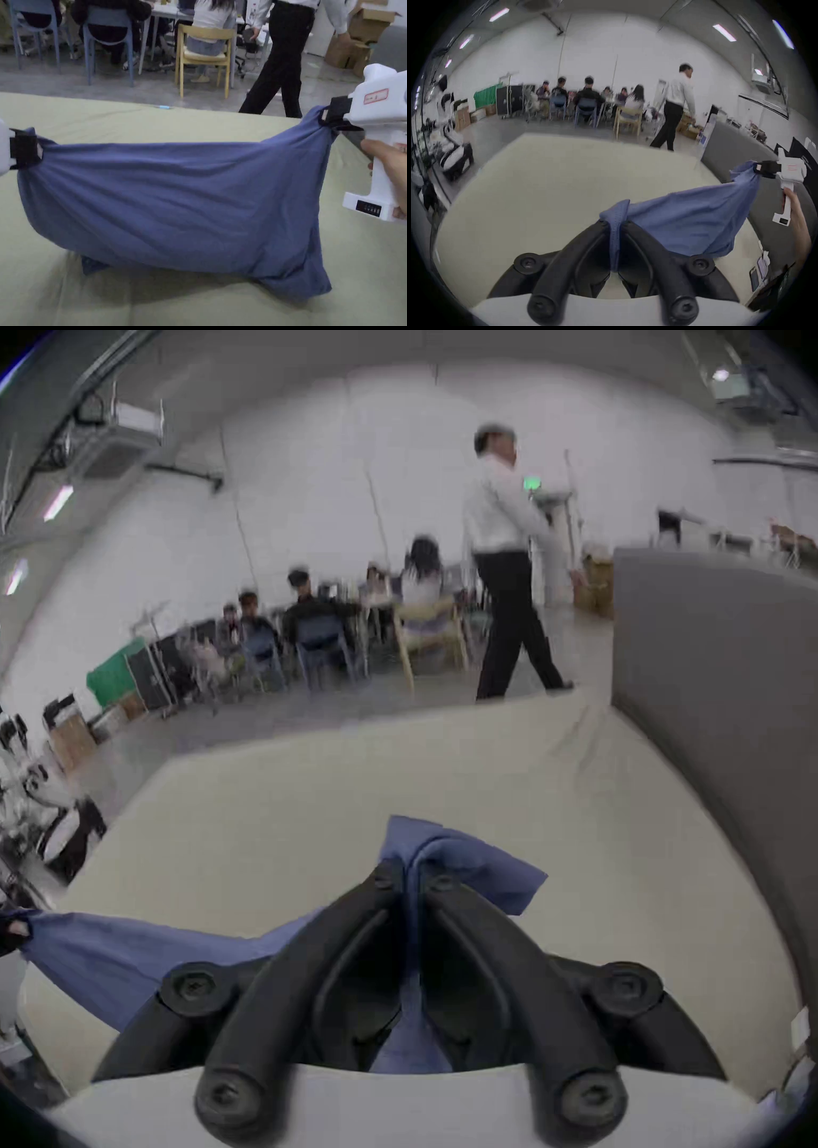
[request] How far into the scene is the spot at (x=588, y=190), counting from the camera in centimetres? Just the number.
[reply] 59
[request] From where this photo was taken, how far away is the spot at (x=589, y=151) in centimetres? Just the number.
[reply] 92
[request] Which sits in front relative to the camera, the spot at (x=569, y=186) or the spot at (x=633, y=114)?
[reply] spot at (x=569, y=186)
[request] Find the distance between the spot at (x=606, y=133) and the camera. Use centimetres. Just the number.
[reply] 289
[request] Guess how far the spot at (x=564, y=127) is from the lens. Use centimetres. Just the number.
[reply] 284
[request] What depth does the camera see the spot at (x=589, y=188) at in centimetres? Just the number.
[reply] 60
